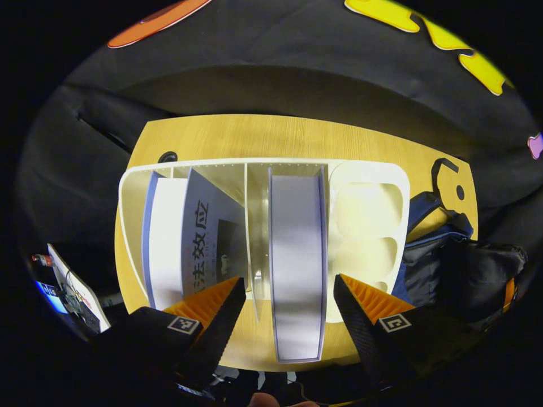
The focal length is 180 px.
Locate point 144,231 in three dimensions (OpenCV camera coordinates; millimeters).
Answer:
(-88, 21, 99)

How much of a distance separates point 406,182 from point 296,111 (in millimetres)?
312

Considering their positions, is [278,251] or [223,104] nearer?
[278,251]

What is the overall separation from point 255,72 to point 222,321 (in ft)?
1.26

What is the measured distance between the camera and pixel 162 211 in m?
0.10

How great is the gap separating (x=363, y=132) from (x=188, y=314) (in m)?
0.50

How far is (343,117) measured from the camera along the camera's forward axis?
35.5cm

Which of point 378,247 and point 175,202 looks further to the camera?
point 378,247

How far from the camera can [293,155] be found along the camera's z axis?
1.212 feet

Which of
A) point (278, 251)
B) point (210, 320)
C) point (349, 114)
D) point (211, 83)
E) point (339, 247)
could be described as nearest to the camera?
point (210, 320)

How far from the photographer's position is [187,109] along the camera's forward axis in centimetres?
36.6

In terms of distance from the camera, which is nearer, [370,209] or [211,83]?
[370,209]

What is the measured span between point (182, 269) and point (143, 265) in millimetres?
32

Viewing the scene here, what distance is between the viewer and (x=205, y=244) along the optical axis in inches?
5.38

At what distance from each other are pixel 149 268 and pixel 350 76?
390mm

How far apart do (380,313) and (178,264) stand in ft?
0.42

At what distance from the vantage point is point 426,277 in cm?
28.6

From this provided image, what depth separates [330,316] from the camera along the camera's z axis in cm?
17.8

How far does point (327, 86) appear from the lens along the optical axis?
25.7cm

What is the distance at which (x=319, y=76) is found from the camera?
9.10 inches

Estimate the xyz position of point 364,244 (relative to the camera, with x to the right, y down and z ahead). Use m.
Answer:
(0.103, 0.052, 0.176)

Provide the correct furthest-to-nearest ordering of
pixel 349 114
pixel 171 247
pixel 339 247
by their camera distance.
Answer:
pixel 349 114, pixel 339 247, pixel 171 247

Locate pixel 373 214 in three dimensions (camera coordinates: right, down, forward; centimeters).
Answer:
(10.9, 1.3, 16.9)
